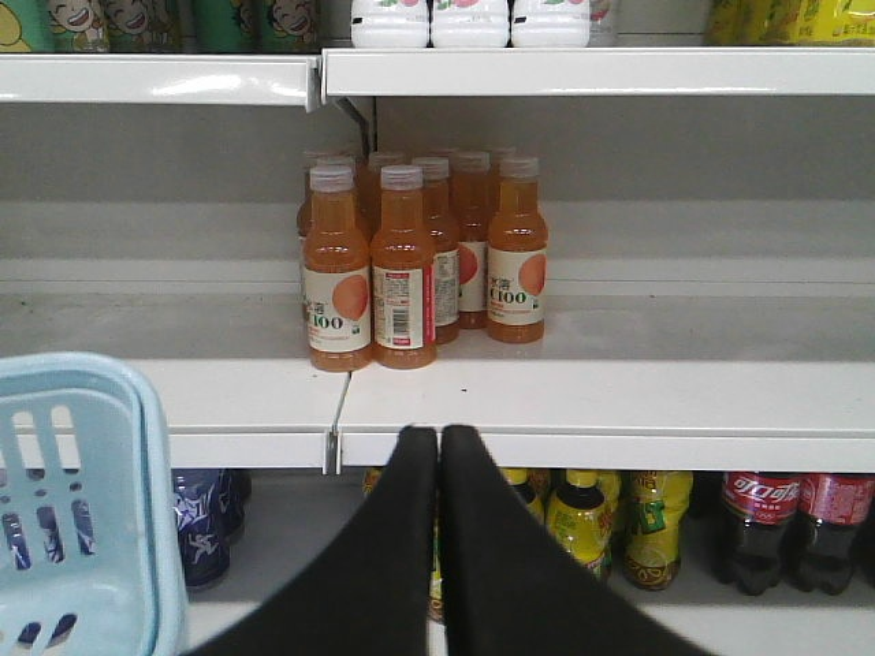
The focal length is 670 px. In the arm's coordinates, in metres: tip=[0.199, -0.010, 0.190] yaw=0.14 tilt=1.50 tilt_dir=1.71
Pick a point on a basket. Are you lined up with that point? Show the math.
Basket: at (89, 556)
Where the gripper would land if lowered straight down: below the picture
Gap right in the picture ≈ -0.179 m
Gap up in the picture ≈ 0.191 m
Picture right, in the arm's axes = (cos(yaw), sin(yaw)) = (cos(0.14), sin(0.14)) = (0.990, 0.140)
Picture up, in the arm's axes = (-sin(yaw), cos(yaw)) = (-0.140, 0.990)
Move = gap right × picture right + gap up × picture up = -0.179 × (0.990, 0.140) + 0.191 × (-0.140, 0.990) = (-0.204, 0.164) m
Goal = tip + move = (0.199, -0.010) + (-0.204, 0.164) = (-0.005, 0.154) m
Length of the move = √((-0.204)² + 0.164²) = 0.262 m
Lined up (within 0.02 m)? 0.262 ≥ 0.02, so no
